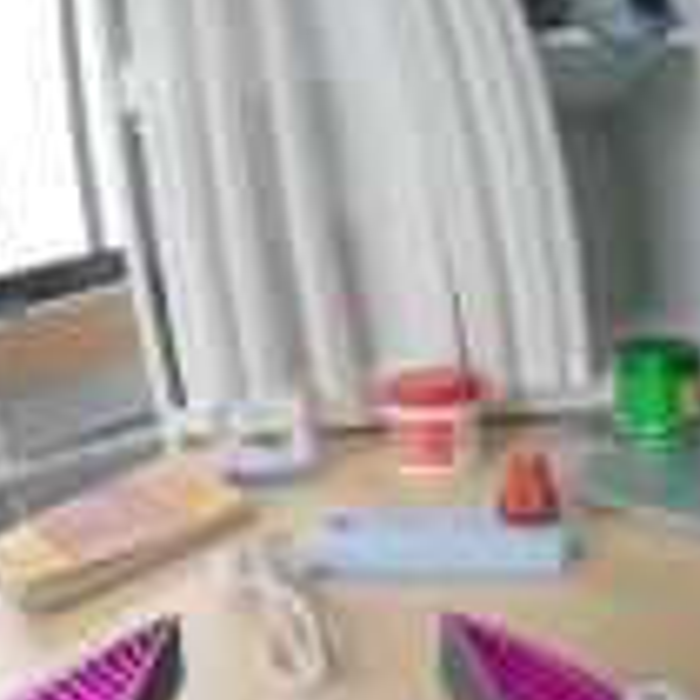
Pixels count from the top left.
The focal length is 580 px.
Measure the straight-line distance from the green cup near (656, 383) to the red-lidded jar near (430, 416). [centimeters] 21.5 cm
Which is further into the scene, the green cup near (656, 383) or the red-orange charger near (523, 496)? The green cup
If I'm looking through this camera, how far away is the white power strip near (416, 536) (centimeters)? 38.3 cm
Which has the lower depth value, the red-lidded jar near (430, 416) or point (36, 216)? The red-lidded jar near (430, 416)
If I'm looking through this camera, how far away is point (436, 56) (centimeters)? 56.1 cm
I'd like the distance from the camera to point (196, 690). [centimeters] 28.9 cm
